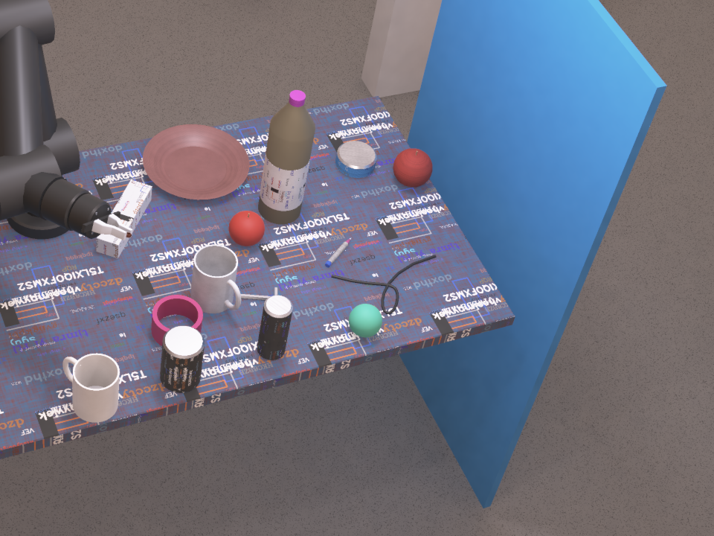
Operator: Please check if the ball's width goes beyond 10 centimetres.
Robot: No
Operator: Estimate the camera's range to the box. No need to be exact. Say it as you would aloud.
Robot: Two hundred seventy-five centimetres
